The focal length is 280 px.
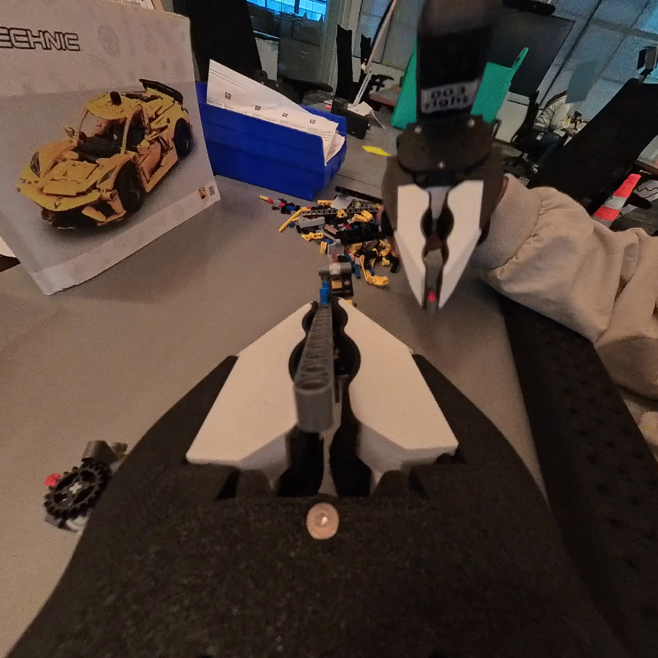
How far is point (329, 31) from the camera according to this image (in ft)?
16.05

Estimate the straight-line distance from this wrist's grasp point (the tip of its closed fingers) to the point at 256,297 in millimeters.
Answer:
165

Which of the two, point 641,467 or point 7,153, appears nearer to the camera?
point 7,153

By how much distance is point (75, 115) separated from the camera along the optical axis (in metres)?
0.22

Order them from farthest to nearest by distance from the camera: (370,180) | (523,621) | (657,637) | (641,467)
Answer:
(370,180) > (641,467) > (657,637) > (523,621)

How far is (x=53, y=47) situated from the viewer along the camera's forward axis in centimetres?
20.0

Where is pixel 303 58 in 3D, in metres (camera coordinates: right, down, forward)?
(-0.447, -4.803, 4.900)

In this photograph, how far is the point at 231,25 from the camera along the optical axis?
1.11 m

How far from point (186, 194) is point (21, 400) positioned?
290 millimetres

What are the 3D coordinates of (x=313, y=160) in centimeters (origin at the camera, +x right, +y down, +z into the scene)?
(-2.4, -26.8, 44.0)

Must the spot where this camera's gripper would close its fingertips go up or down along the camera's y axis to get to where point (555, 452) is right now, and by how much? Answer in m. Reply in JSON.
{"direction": "down", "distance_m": 0.113}

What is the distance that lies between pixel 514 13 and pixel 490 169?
6207 mm

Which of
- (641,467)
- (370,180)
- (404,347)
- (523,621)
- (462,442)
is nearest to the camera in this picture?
(523,621)

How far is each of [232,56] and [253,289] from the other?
4.526 feet

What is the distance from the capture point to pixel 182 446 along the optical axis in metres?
0.07

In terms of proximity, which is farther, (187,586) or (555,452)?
(555,452)

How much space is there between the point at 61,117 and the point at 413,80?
1.32 meters

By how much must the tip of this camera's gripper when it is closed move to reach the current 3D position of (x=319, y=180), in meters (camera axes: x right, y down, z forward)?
(-0.015, -0.234, 0.309)

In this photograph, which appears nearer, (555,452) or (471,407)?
(471,407)

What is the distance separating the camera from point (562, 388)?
10.22 inches

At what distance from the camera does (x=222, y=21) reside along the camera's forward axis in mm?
1056

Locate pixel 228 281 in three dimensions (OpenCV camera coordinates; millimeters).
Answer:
(-112, -53, 306)

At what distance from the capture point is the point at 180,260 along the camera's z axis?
0.32 m

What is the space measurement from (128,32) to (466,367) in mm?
446

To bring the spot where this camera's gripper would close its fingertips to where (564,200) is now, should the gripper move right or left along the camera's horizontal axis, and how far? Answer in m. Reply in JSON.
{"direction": "right", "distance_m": 0.268}

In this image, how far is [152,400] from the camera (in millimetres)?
201

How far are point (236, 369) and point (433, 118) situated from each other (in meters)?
0.26
